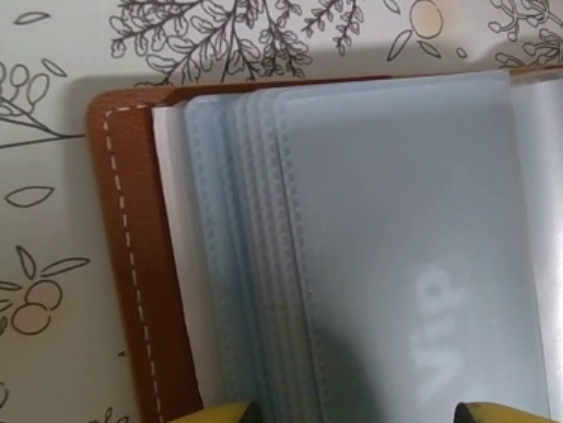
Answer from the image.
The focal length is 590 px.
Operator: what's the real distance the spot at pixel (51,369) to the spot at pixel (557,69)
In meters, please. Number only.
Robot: 0.120
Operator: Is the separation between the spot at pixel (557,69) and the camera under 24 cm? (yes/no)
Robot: Yes
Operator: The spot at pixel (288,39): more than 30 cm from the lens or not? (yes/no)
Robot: No
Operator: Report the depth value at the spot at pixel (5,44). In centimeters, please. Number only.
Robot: 9.3
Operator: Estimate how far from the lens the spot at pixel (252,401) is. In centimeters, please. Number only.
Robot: 9.1
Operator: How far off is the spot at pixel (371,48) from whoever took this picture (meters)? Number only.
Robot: 0.120
